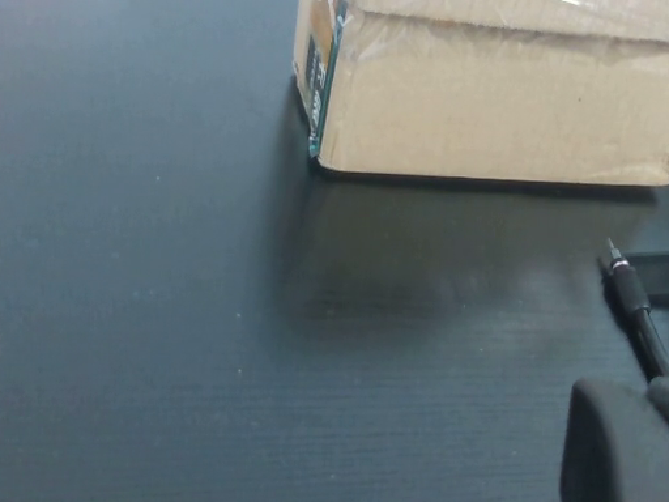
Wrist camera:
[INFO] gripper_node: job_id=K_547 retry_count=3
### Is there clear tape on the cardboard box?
Yes, there is clear tape on the cardboard box.

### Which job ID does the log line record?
The log line records job ID K_547.

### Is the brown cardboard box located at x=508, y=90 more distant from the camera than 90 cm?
No.

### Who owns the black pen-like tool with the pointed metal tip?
I can't tell from the photo who owns it.

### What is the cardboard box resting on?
A dark, flat surface

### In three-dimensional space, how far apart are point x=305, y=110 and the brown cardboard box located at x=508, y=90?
12.2 cm.

